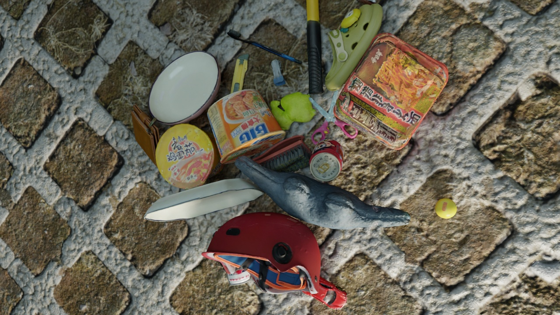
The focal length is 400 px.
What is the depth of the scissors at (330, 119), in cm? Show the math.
Edges: (340, 89), (348, 137)
Real size across the view: about 10.3 cm
Size in pixels = sqrt((348 - 340)^2 + (137 - 89)^2) = 49 px
Distance = focal length * real size / size in pixels = 400 * 10.3 / 49 = 84.1 cm
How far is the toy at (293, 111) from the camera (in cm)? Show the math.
Edges: (274, 117), (311, 102)
Real size across the view: about 8.5 cm
Size in pixels = sqrt((311 - 274)^2 + (117 - 102)^2) = 40 px
Distance = focal length * real size / size in pixels = 400 * 8.5 / 40 = 85.0 cm
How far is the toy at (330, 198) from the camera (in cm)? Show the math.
Edges: (235, 164), (407, 223)
Real size across the view: about 37.2 cm
Size in pixels = sqrt((407 - 235)^2 + (223 - 164)^2) = 182 px
Distance = focal length * real size / size in pixels = 400 * 37.2 / 182 = 81.8 cm
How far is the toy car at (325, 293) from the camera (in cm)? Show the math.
Edges: (302, 292), (347, 299)
Real size across the view: about 9.8 cm
Size in pixels = sqrt((347 - 302)^2 + (299 - 292)^2) = 46 px
Distance = focal length * real size / size in pixels = 400 * 9.8 / 46 = 85.2 cm
